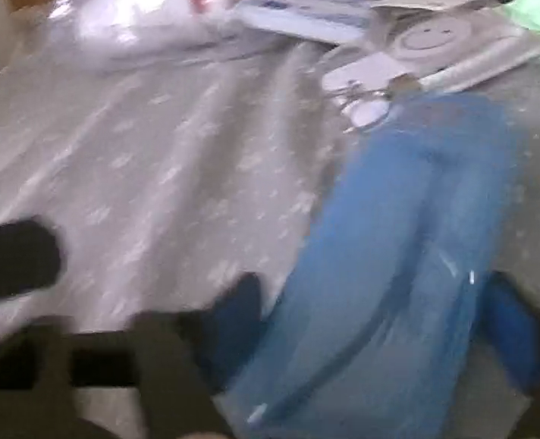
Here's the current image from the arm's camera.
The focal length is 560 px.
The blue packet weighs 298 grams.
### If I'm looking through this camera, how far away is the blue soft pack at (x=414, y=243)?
13.4 cm

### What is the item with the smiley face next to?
It is next to other items at the back of the cloth, just beyond the top of the blue packet.

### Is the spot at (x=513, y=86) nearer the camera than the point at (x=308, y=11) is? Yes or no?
Yes

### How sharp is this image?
Blurry and soft

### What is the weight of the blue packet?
The blue packet weighs 298 grams.

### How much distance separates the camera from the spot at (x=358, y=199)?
14.9 cm

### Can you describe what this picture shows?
A gripper with dark, blue-tipped fingers is around a shiny blue packet on a wrinkled, pale patterned cloth, with assorted items at the back.

